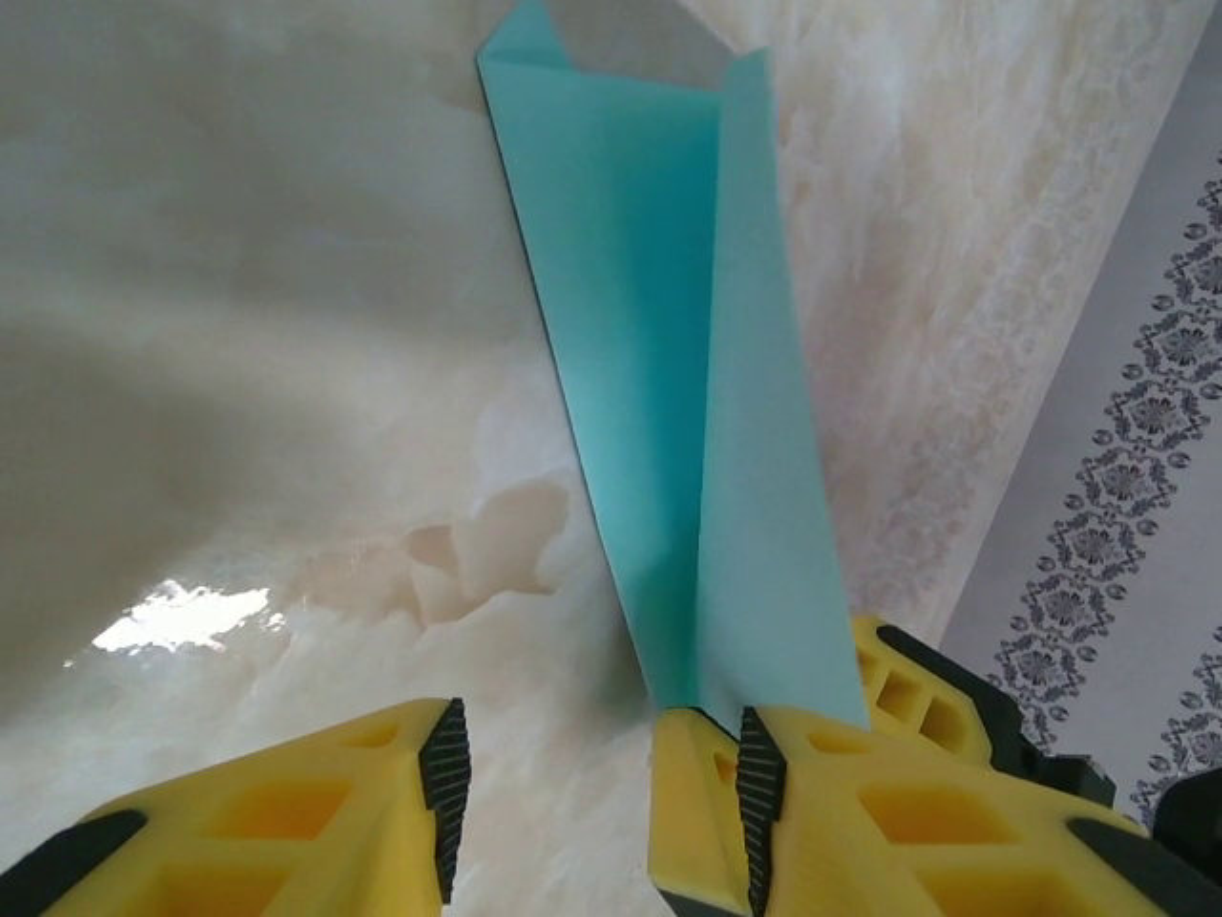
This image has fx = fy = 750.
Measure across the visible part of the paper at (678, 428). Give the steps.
Actual span ~ 12.9 cm
Edge pixels: (625, 78), (723, 724)
Apparent span = sqrt((723 - 625)**2 + (724 - 78)**2) = 653 px
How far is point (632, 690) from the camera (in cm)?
20.9
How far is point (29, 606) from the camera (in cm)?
8.3
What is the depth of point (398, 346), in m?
0.11
